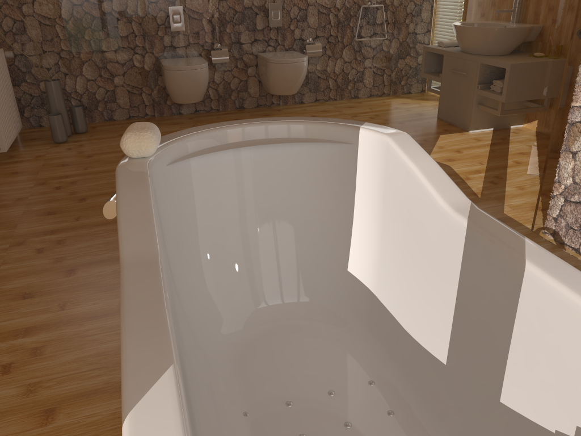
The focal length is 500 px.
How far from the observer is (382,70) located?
510 centimetres

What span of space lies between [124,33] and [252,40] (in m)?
1.11

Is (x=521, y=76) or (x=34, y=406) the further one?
(x=521, y=76)

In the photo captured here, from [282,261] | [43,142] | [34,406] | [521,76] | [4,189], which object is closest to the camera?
[34,406]

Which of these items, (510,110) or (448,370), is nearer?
(448,370)

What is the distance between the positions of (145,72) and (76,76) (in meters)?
0.57

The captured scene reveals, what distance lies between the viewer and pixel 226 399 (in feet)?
4.63

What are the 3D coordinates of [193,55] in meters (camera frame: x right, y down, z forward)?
(-0.87, -1.45, 4.50)

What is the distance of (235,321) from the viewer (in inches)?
67.1

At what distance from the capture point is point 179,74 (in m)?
4.05

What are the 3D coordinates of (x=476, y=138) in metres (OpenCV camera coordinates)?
(1.41, -0.60, 3.82)

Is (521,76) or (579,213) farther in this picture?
(521,76)

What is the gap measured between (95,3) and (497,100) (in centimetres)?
332

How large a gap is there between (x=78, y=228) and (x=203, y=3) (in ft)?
8.63

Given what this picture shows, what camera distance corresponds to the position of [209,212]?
1669 mm

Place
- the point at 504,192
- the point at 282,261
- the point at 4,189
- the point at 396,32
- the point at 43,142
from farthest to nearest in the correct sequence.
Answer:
the point at 396,32 > the point at 43,142 > the point at 4,189 > the point at 504,192 > the point at 282,261

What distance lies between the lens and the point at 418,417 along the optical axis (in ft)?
4.39

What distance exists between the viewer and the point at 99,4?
4.12 meters

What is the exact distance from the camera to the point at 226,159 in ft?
5.49

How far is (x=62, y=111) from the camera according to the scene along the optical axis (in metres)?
3.98

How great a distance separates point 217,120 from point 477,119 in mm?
2194

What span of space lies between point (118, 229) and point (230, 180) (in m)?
0.61

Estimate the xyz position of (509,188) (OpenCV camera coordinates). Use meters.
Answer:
(1.28, -0.17, 2.93)
